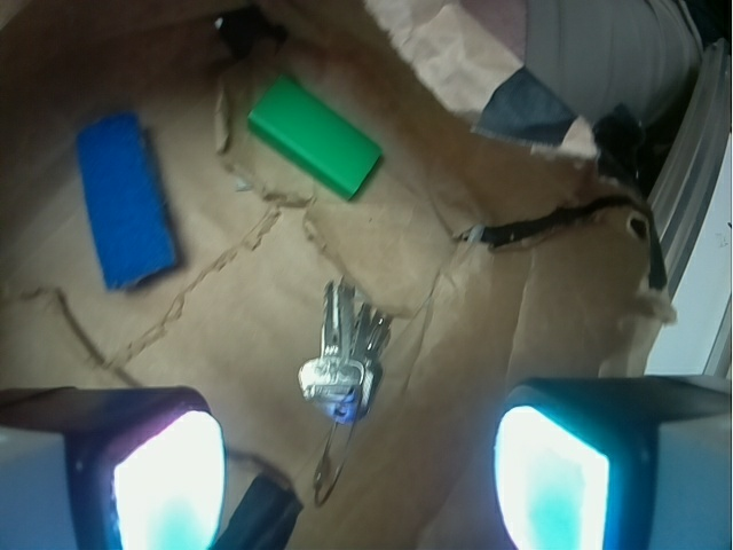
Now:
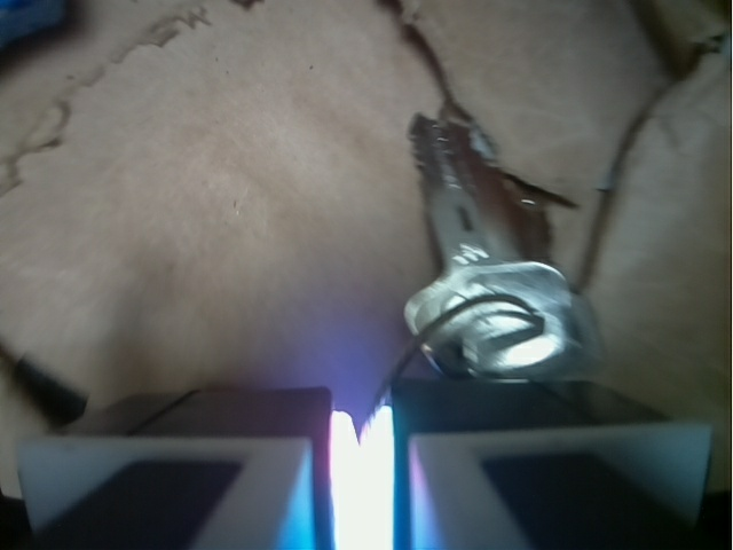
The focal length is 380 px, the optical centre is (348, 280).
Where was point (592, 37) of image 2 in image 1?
[416, 231]
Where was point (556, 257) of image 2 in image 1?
[403, 341]
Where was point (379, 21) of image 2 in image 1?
[310, 246]
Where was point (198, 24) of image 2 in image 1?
[233, 259]
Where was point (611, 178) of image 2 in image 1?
[428, 300]
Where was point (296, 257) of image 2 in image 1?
[280, 353]
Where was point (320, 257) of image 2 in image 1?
[291, 352]
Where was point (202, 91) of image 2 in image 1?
[237, 287]
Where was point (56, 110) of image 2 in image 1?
[178, 301]
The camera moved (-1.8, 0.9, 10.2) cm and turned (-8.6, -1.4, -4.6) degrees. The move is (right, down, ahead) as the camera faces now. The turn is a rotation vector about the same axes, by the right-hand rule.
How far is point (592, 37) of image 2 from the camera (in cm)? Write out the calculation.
Same point in image 1: (416, 231)
Lens distortion: too large to triangulate
Estimated depth: about 8.6 cm
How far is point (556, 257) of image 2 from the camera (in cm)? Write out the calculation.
Same point in image 1: (403, 341)
Lens distortion: small
Corrected for the turn = (403, 341) rotated by (8.6, 1.4, 4.6) degrees = (409, 288)
Parallax in x = 409 - 556 = -147 px
Pixels from centre = 409 - 348 = 61 px
Depth = (focal length * move right - pixels from centre * move ahead) / parallax = (380 * (-1.8) - 61 * 10.2) / (-147) = (-684 - 622.2) / (-147) = -1306.2 / (-147) = 8.9 cm
